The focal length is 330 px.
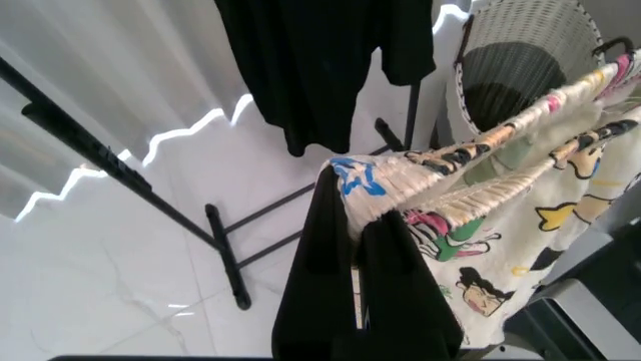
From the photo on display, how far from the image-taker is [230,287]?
3.337ft

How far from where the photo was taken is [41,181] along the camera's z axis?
1.288 metres

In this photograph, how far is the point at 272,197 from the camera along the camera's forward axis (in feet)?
3.902

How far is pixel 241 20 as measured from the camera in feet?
1.937

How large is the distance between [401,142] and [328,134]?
1.628ft

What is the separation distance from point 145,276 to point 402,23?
3.604 feet

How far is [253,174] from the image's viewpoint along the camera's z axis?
4.086ft

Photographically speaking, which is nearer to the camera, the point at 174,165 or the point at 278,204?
the point at 278,204

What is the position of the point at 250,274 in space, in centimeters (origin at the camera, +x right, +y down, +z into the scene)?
(-21.6, 30.0, 105.8)

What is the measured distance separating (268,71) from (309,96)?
0.096 m

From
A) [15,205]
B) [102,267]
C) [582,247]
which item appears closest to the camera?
[582,247]

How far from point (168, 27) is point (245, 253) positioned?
0.794 m

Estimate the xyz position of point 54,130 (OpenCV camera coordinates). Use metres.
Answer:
(-0.408, -0.079, 0.501)

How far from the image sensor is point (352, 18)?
0.477m

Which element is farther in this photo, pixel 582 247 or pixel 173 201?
pixel 173 201

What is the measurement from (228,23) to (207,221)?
0.760 m

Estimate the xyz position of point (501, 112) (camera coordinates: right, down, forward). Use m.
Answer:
(0.647, -0.243, 1.141)

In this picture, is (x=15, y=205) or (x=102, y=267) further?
(x=15, y=205)

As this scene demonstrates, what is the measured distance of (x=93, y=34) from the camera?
100.4 centimetres

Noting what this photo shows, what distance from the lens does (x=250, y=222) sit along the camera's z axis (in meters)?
1.153

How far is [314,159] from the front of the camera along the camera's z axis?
1241 mm

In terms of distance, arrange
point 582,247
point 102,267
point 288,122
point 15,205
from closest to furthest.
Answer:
point 288,122 < point 582,247 < point 102,267 < point 15,205

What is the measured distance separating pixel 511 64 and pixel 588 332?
865 mm
